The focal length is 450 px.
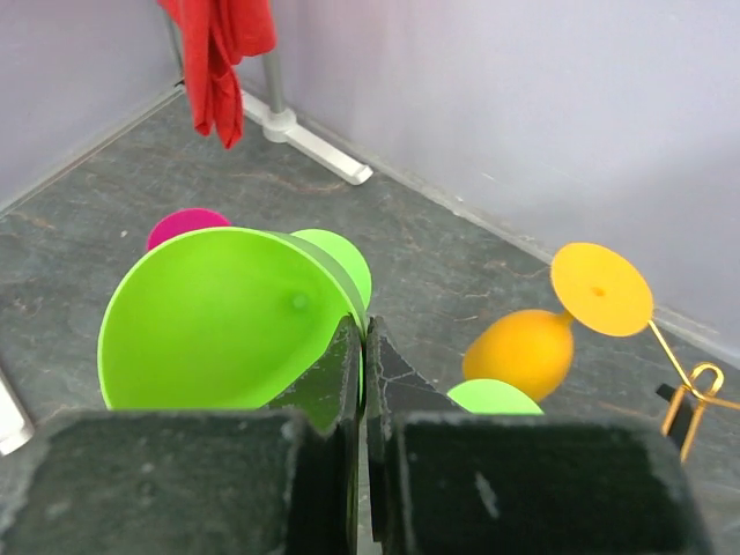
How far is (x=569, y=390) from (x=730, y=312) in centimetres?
24.8

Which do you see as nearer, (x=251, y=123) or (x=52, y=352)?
(x=52, y=352)

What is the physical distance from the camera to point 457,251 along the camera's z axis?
67.6 cm

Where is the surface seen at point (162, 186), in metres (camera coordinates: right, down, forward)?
(-0.311, -0.139, 0.675)

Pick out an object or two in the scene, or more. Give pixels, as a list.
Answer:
- green wine glass [220,317]

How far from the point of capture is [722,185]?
0.484 meters

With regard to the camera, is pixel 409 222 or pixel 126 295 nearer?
pixel 126 295

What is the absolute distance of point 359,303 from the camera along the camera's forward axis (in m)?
0.144

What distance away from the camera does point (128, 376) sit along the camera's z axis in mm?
142

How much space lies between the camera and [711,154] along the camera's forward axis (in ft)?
1.530

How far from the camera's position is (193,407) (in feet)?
0.510

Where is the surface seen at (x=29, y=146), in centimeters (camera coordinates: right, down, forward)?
(-52.0, -20.3, 68.2)

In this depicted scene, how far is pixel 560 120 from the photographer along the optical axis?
20.65 inches

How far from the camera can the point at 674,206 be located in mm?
529

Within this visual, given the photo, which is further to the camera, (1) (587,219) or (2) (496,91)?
(1) (587,219)

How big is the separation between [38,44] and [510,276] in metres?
0.741

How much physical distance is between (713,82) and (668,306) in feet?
1.098

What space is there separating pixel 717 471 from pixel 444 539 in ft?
2.319
